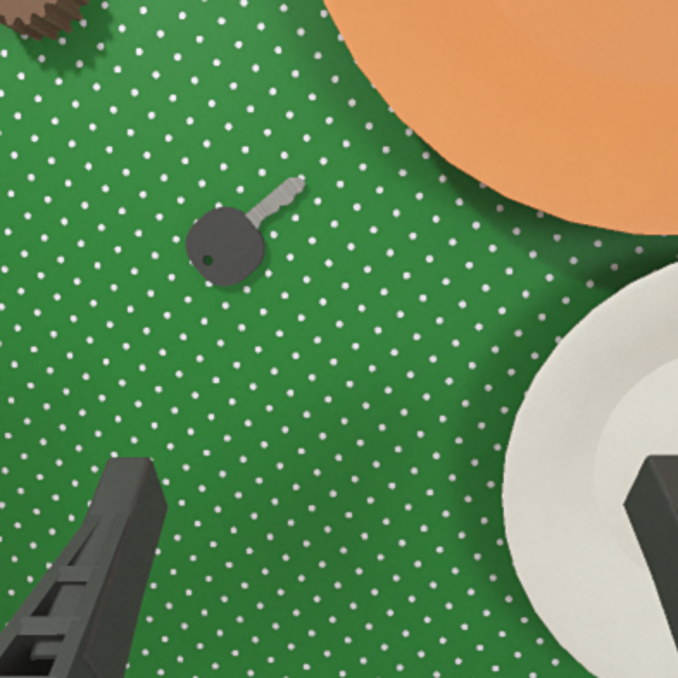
1. How far does the key at [235, 237] lie from the point of view of this shot? Use cm. Roughly is fine. Tell me briefly.
The key at [235, 237] sits about 21 cm away.
2. I want to know how far the surface at [47, 276] is from the surface at [297, 544]. Use cm. Roughly is fine. Tell me briefly.
That's roughly 14 cm.
3. How much is the distance from the key at [235, 237] to the surface at [190, 535]? Use cm. Roughly is fine. Tell me briefly.
I get 12 cm.
4. i need the depth for the surface at [113, 130]
Use cm. Roughly is fine. Tell me briefly.
It's roughly 21 cm from the lens.
5. Find the depth of the surface at [297, 544]. Use cm. Roughly is fine. Tell me briefly.
Somewhere near 23 cm.
6. The surface at [280, 128] closer than 50 cm to the lens?
yes
